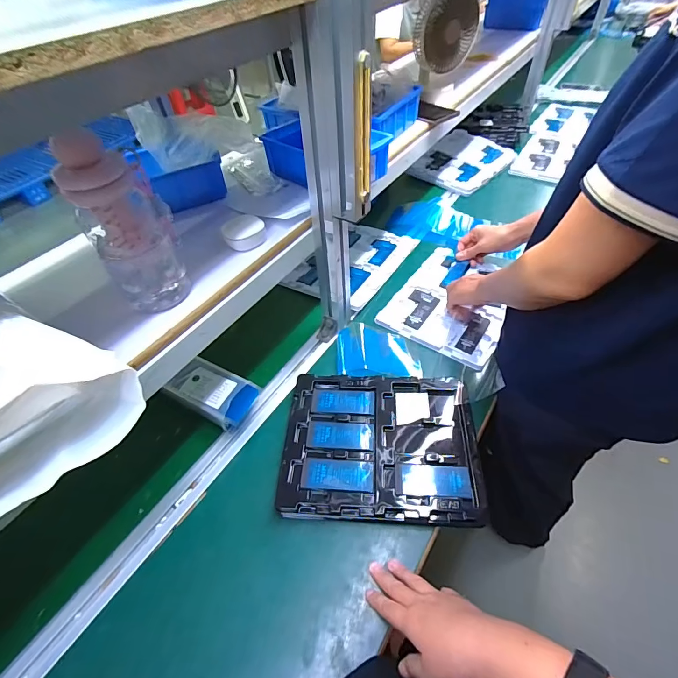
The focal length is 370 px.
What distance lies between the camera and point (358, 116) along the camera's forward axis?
1.400 feet

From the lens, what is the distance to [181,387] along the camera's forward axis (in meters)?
0.595

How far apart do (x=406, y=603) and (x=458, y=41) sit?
1034 mm

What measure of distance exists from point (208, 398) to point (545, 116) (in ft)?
5.145

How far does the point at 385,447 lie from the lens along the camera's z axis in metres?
0.546

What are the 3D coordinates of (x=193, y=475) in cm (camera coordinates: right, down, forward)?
(-21.6, 20.2, 55.3)

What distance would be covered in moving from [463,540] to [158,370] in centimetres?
105.2

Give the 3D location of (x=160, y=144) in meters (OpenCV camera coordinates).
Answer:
(-0.305, -0.332, 0.638)

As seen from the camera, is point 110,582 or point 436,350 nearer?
point 110,582

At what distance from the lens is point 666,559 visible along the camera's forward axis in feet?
4.081

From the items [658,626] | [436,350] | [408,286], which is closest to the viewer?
[436,350]

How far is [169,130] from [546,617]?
4.760 ft

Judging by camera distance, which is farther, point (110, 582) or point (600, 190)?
point (110, 582)

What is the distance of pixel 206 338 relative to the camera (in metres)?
0.477

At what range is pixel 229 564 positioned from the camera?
1.528 feet

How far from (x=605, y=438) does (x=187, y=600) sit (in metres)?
0.587

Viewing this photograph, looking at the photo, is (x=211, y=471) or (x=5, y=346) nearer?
(x=5, y=346)

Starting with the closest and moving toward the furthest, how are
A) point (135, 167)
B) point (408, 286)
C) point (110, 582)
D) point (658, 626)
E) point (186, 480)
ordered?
1. point (135, 167)
2. point (110, 582)
3. point (186, 480)
4. point (408, 286)
5. point (658, 626)

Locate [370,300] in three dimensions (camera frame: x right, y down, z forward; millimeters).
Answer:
(66, -81, 774)

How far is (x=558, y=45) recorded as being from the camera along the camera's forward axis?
6.878ft

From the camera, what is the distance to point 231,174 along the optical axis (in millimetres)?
684

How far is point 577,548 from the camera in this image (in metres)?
1.397

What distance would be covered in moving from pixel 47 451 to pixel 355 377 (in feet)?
1.355
